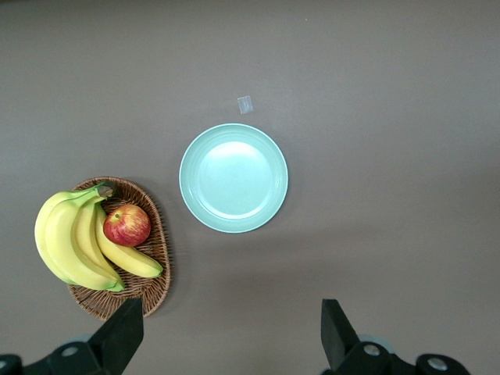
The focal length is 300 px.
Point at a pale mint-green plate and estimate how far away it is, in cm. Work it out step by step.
Location: (233, 173)
Edge pixels: (233, 123), (233, 232)
Size in the image = 232 - 123 = 109 px
Physical size ≈ 19.8 cm
Depth = focal length · physical size / size in the image = 300 · 19.8 / 109 = 54.5 cm
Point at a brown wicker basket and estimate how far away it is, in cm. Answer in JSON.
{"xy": [99, 304], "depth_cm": 58.5}
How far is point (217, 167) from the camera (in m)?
0.565
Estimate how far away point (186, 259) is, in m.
0.589
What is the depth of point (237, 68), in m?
0.556
